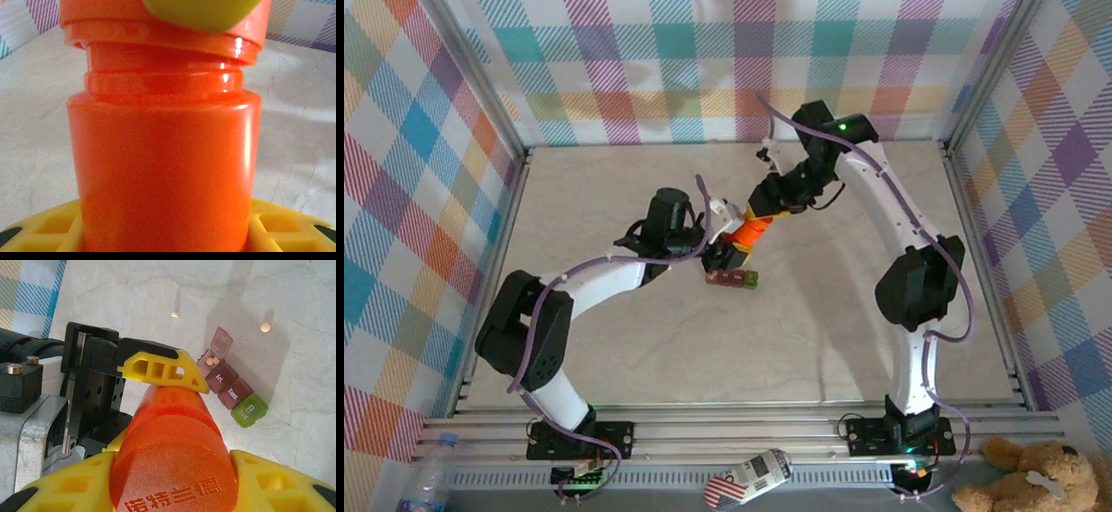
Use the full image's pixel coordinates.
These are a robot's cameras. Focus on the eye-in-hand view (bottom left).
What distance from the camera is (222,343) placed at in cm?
26.5

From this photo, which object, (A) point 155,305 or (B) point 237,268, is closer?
(B) point 237,268

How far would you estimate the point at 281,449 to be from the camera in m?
0.263

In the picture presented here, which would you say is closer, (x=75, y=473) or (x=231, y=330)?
(x=75, y=473)

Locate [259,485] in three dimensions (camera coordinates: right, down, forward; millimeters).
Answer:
(29, 31, 64)

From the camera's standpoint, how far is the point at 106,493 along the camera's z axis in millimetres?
78

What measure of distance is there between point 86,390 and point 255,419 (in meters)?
0.209

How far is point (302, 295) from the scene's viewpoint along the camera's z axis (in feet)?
0.779

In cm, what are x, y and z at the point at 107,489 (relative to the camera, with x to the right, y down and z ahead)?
(-2.2, 3.9, 7.8)

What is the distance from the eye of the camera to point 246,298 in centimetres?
27.5

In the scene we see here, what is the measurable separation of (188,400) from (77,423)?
8.1 centimetres

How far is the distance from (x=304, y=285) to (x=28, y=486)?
30.4 cm

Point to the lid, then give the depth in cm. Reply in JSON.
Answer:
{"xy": [221, 341], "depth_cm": 26.4}

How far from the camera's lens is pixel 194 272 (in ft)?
1.043

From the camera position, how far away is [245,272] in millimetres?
273

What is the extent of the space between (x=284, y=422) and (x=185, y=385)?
188 mm

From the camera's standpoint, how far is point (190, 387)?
0.461 ft

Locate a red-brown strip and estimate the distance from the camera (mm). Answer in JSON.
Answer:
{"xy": [231, 386], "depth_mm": 274}

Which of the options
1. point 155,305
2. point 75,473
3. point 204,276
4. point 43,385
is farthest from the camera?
point 155,305
